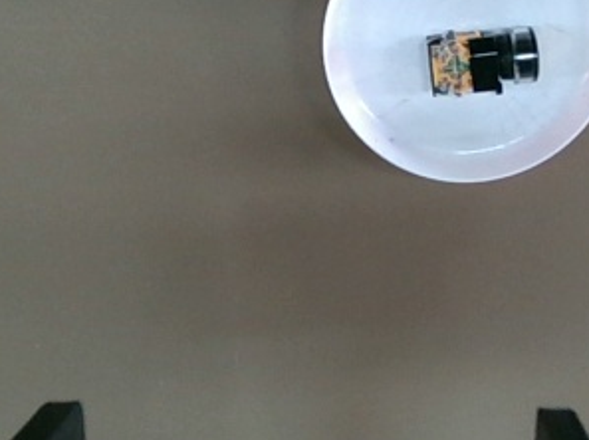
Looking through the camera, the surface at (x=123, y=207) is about 54.3cm away.
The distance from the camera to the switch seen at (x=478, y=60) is 44.8cm.
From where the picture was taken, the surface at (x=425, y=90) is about 48.8cm away.
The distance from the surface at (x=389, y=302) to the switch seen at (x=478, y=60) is 19.9cm.
